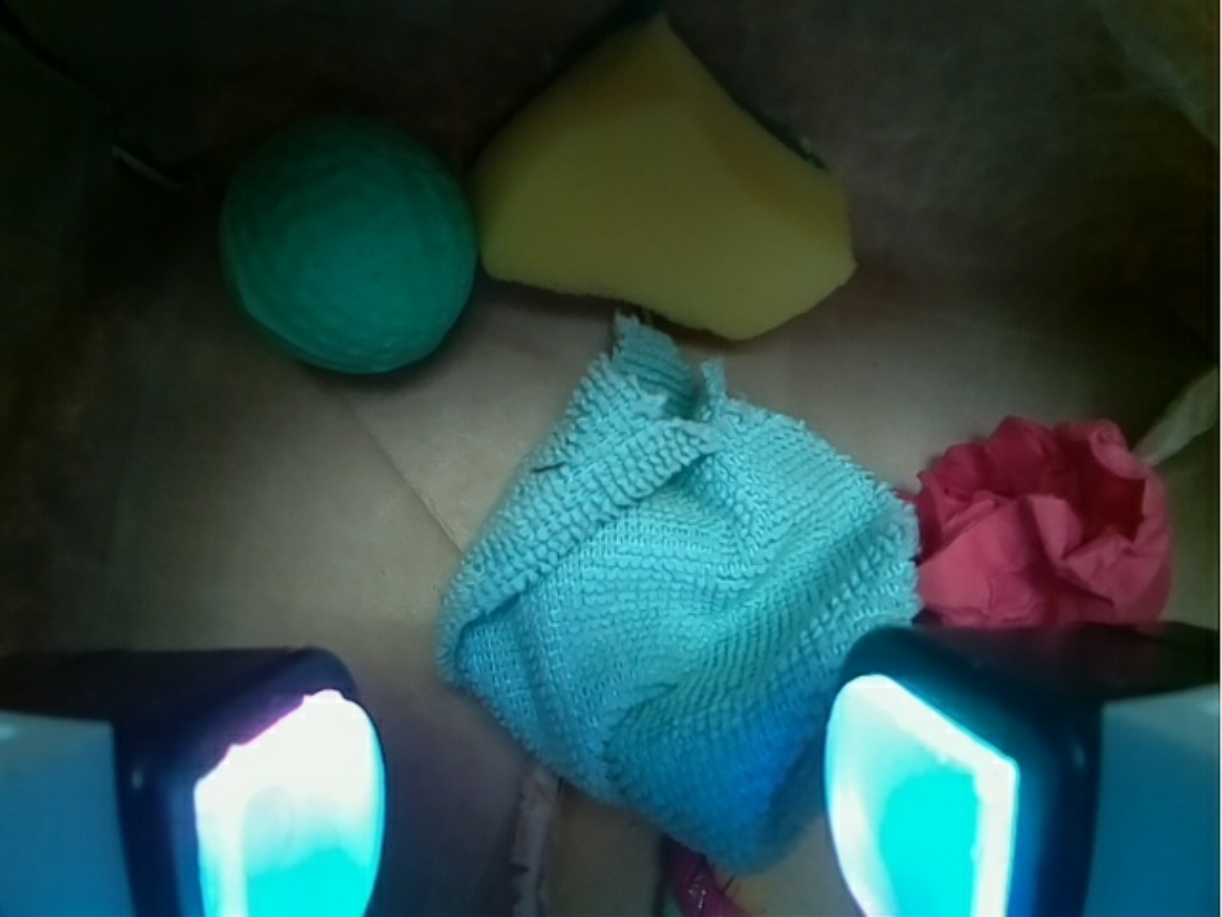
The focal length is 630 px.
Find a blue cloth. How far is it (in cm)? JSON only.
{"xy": [678, 600], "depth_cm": 9.9}
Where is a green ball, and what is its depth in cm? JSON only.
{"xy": [346, 245], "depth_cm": 9.4}
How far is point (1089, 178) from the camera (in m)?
0.11
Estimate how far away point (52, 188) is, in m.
0.09
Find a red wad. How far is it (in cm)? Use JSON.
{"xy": [1047, 526], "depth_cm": 8.5}
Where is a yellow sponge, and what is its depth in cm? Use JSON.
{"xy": [659, 190], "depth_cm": 10.4}
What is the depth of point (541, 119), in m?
0.10
